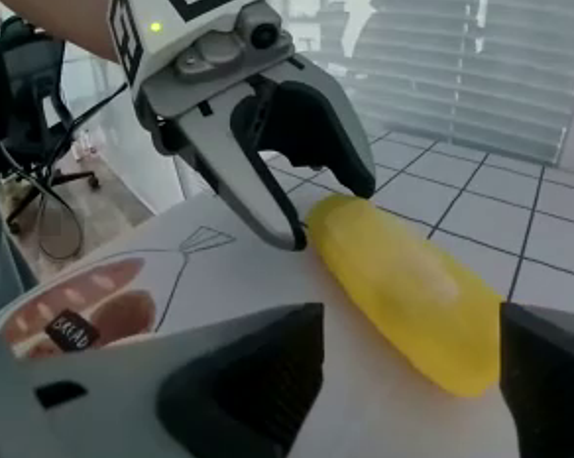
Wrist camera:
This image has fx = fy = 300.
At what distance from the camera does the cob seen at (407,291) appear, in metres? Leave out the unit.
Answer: 0.128
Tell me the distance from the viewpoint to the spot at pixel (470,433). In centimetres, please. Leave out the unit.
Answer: 10.4
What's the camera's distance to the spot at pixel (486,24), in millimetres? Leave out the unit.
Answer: 227
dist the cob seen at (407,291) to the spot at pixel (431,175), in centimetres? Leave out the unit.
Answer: 18.1
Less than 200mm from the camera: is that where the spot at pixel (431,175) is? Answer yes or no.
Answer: no
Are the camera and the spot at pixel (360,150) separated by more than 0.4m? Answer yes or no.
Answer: no
